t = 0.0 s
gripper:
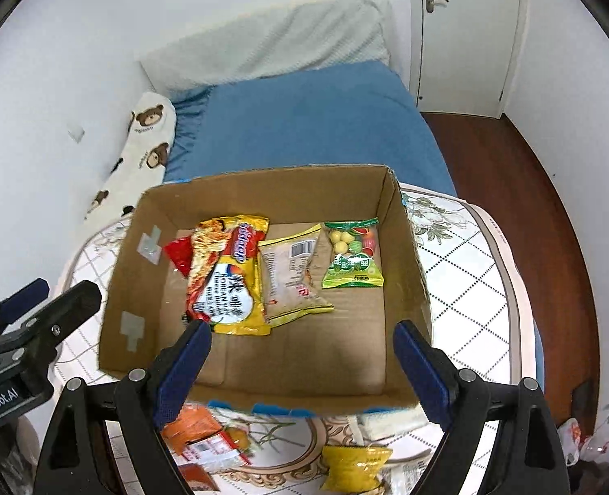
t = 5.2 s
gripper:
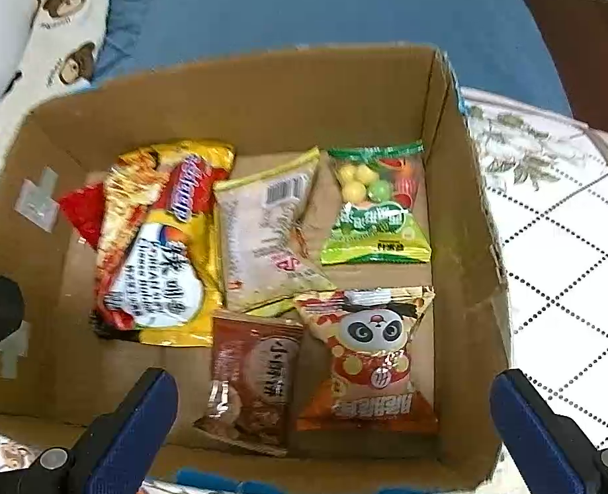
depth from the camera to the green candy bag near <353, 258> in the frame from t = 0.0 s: 29 cm
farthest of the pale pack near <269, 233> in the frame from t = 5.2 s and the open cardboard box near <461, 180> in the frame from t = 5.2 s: the pale pack
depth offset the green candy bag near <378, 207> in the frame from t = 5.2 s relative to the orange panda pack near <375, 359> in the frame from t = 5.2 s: 5 cm
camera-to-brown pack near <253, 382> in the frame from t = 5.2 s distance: 25 cm
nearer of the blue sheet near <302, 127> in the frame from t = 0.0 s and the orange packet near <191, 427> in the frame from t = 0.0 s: the orange packet
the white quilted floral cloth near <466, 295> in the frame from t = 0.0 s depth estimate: 28 cm
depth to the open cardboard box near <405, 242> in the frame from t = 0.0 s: 23 cm
